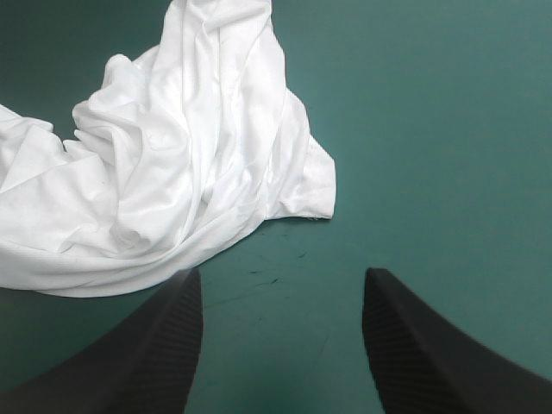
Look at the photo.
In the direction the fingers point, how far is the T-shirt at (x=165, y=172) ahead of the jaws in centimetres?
Around 23.3cm

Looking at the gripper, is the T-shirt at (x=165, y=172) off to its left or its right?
Left

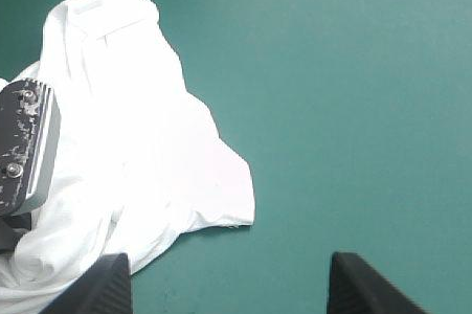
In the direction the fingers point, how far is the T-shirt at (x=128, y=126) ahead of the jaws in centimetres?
Around 33.7cm

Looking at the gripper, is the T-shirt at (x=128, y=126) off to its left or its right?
Left

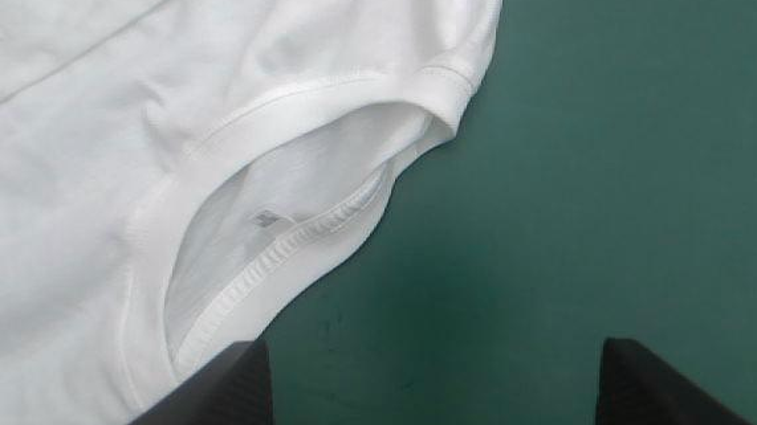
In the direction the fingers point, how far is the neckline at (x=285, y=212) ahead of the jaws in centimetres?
Around 17.8cm

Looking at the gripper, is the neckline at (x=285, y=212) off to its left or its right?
Left

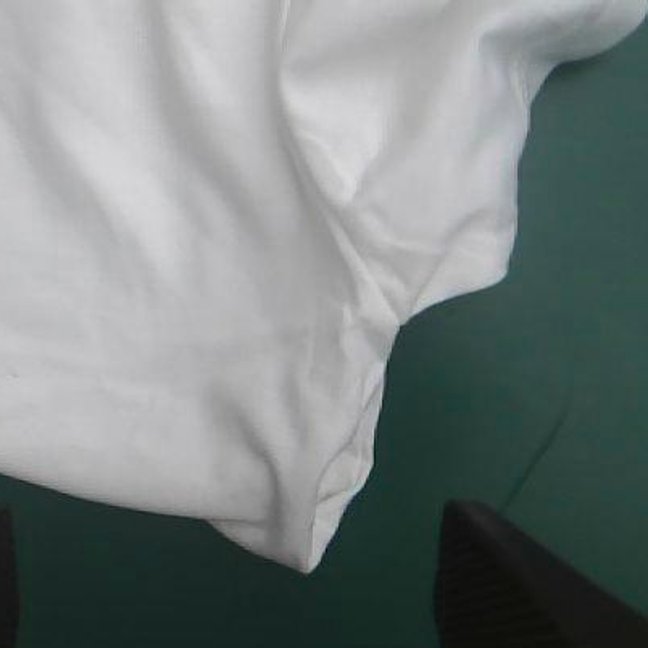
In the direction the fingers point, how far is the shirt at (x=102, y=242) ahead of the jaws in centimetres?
Around 13.2cm

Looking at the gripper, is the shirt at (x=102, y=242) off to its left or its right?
Left

